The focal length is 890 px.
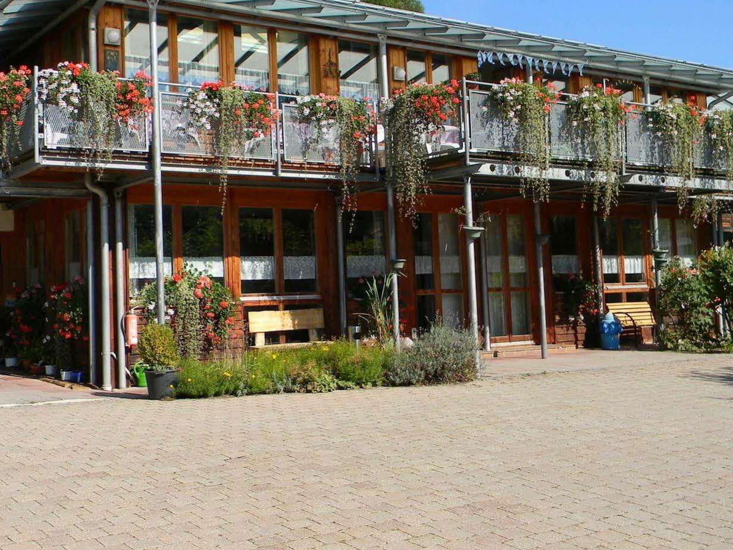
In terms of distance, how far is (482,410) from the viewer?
988 cm

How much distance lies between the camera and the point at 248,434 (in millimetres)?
8400

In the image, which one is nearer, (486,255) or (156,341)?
(156,341)

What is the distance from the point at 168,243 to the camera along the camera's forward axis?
41.2 feet

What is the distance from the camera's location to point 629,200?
59.2 ft

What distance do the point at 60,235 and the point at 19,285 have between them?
1.97 metres

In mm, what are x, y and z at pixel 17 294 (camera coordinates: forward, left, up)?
(14425, 5838, -330)

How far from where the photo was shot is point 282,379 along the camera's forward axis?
447 inches

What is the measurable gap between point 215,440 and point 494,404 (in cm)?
361

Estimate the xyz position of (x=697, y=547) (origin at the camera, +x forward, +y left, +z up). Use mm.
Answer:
(5270, -1861, -1541)

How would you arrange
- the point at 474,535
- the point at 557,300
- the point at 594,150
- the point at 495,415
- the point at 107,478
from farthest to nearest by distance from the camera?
the point at 557,300 > the point at 594,150 > the point at 495,415 > the point at 107,478 > the point at 474,535

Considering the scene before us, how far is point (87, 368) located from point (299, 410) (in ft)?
14.4

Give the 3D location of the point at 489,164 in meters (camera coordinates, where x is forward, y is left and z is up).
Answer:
(13.24, -1.81, 1.64)

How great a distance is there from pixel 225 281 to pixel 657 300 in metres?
9.22

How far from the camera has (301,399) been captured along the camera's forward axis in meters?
10.8

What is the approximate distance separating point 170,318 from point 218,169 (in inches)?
84.1

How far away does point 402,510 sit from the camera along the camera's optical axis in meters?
5.90

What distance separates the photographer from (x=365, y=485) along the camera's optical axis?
653cm

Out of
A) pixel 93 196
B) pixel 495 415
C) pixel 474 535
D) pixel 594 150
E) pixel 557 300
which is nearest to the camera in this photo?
pixel 474 535

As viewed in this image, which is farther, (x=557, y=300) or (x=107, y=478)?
(x=557, y=300)

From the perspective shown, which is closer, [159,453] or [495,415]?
[159,453]

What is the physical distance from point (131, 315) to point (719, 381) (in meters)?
7.89

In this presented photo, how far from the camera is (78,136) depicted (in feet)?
35.2
